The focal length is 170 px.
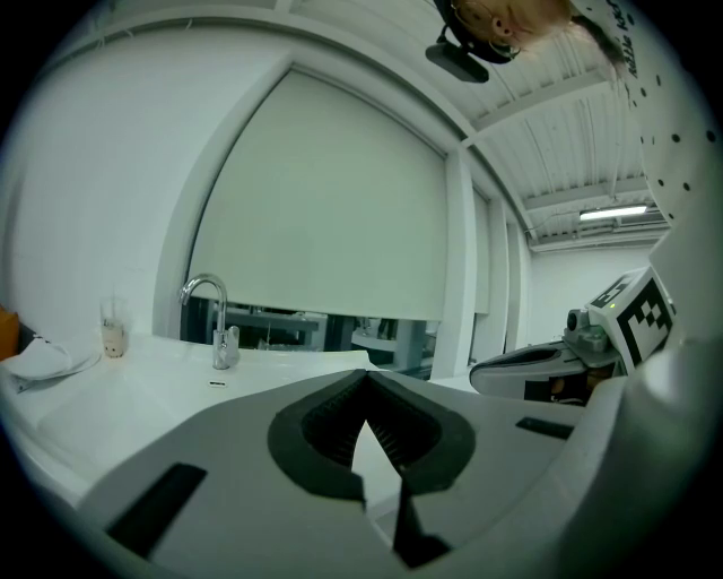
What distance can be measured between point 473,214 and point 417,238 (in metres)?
0.587

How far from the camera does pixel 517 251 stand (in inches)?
61.80

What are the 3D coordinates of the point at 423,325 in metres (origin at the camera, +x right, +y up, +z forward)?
(0.470, -0.281, 1.221)

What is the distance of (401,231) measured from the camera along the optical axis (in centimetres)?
87.7

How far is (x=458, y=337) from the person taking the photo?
0.921 meters

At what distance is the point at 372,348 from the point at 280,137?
4.763 feet

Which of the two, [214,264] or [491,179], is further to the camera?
[491,179]

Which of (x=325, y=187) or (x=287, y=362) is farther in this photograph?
(x=325, y=187)

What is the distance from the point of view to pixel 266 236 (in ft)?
1.864

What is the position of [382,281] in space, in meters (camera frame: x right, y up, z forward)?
(0.106, 0.033, 0.819)

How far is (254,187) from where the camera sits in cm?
53.3

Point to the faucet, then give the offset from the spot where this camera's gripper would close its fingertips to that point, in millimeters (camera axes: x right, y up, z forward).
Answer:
[220,350], offset (-342, -96, 216)

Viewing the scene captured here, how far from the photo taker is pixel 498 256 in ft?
4.555

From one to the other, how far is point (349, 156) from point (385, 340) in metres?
1.234

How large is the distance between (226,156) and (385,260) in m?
0.832

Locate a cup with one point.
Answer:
(110, 337)

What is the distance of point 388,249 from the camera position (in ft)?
2.731

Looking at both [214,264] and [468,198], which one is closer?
[214,264]

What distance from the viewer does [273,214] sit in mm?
578
